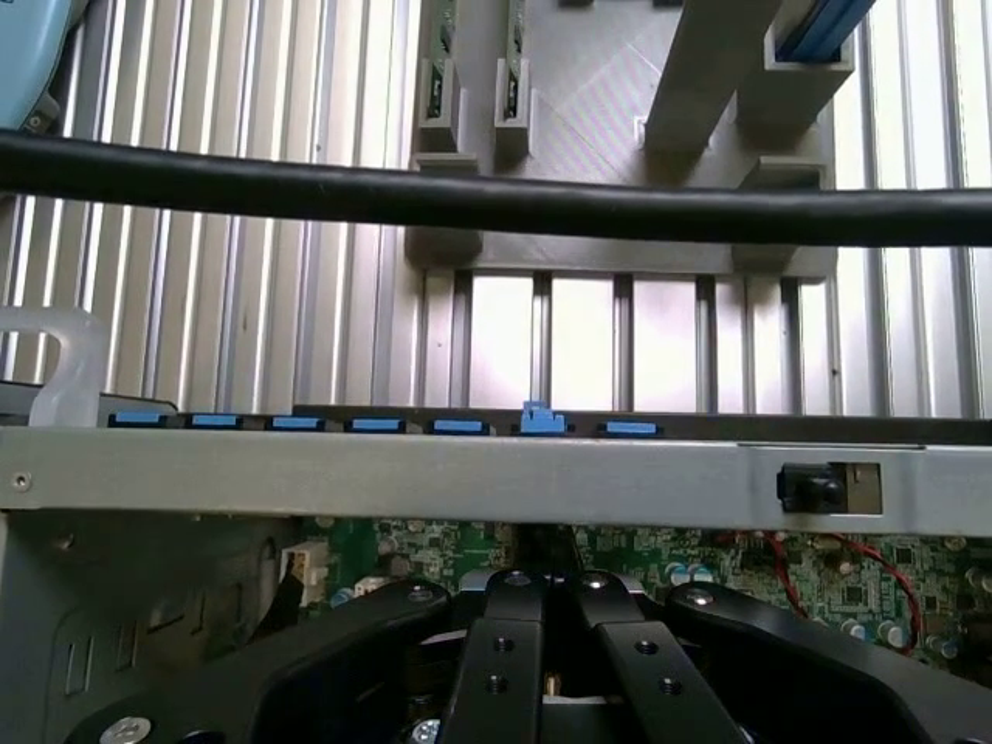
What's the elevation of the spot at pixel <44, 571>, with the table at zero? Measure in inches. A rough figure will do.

Approx. 6 inches

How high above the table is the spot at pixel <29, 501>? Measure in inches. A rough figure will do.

Approx. 7 inches

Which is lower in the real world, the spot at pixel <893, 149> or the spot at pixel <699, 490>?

The spot at pixel <893, 149>

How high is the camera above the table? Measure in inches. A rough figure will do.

Approx. 11 inches

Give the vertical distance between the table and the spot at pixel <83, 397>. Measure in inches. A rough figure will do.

Approx. 5 inches

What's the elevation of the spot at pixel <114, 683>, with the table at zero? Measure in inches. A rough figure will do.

Approx. 5 inches

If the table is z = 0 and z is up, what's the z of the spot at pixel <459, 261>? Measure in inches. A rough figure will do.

Approx. 0 inches

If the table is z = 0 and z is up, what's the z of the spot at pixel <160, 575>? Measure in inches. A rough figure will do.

Approx. 4 inches

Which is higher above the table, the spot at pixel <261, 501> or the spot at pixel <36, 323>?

The spot at pixel <261, 501>

